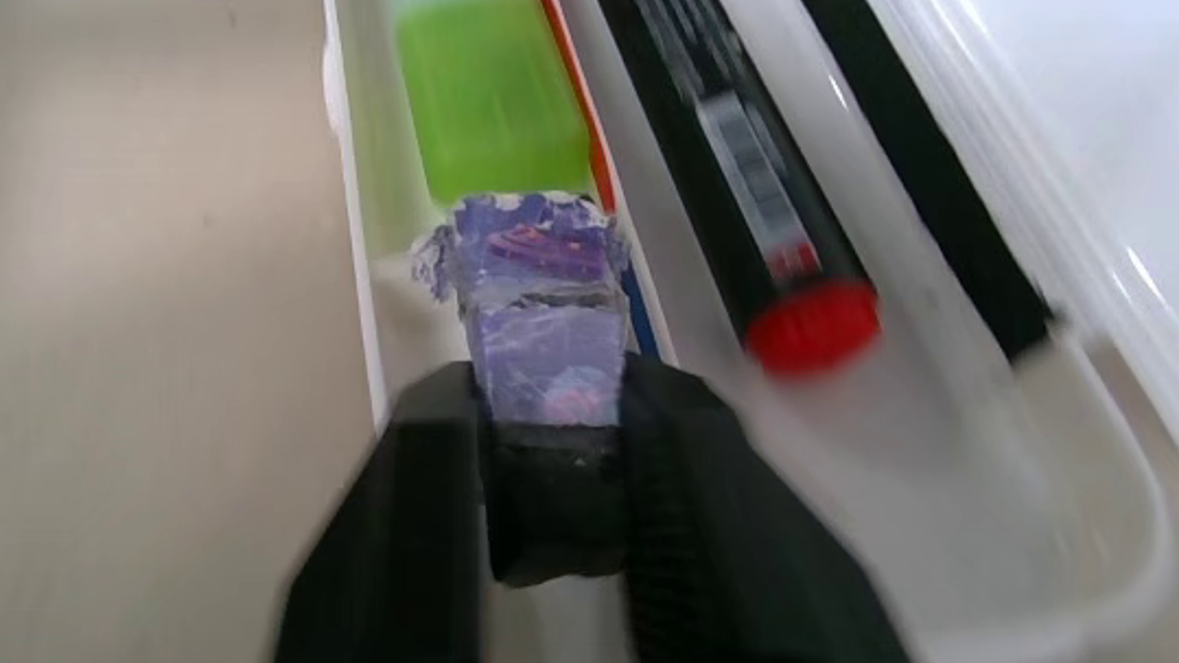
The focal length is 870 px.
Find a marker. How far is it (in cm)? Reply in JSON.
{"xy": [786, 270], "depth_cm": 12.2}
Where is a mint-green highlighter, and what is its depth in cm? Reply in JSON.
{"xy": [499, 125], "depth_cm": 14.2}
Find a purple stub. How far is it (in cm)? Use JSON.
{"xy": [534, 259], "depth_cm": 10.4}
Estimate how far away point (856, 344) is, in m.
0.124
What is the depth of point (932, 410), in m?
0.121
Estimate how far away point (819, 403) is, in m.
0.126
